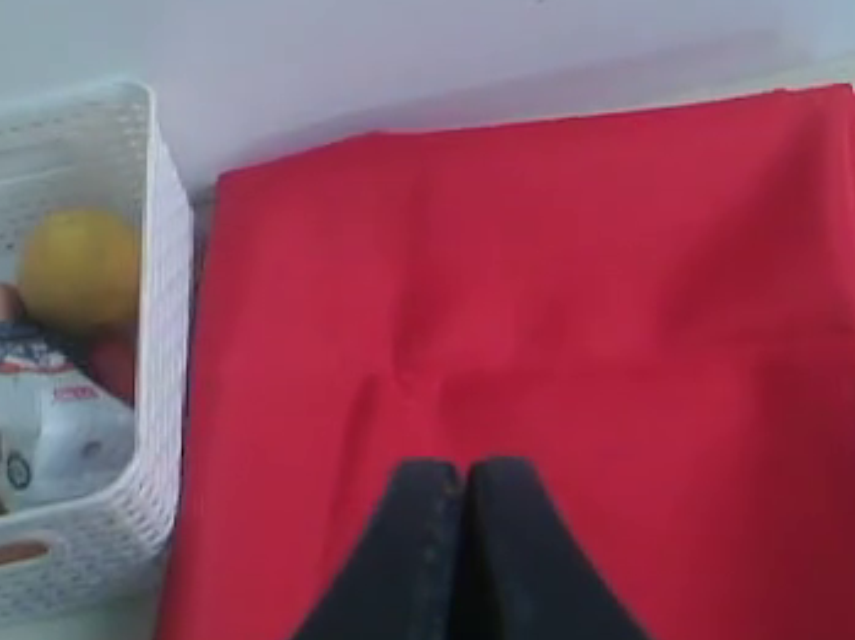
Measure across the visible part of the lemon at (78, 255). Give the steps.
Real size ≈ 5.4 cm
Edges: (75, 332), (81, 209)
Apparent size = √((81 − 75)² + (332 − 209)²) = 123 px
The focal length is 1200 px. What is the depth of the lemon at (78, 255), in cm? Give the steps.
Distance = focal length × real size ÷ apparent size = 1200 × 5.4 ÷ 123 = 52.7 cm
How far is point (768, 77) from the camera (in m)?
0.594
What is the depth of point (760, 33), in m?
0.575
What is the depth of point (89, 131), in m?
0.548
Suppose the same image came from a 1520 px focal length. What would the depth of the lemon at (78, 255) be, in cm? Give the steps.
Distance = focal length × real size ÷ apparent size = 1520 × 5.4 ÷ 123 = 66.7 cm
